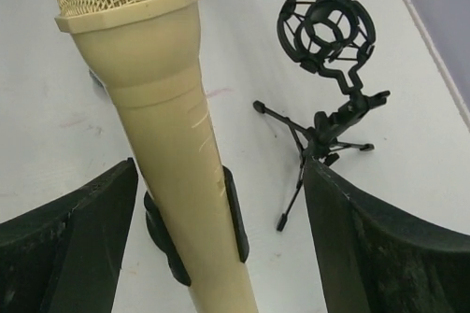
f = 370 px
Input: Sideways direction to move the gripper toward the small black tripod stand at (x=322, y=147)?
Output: right
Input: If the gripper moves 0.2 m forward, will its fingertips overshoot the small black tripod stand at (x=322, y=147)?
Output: yes
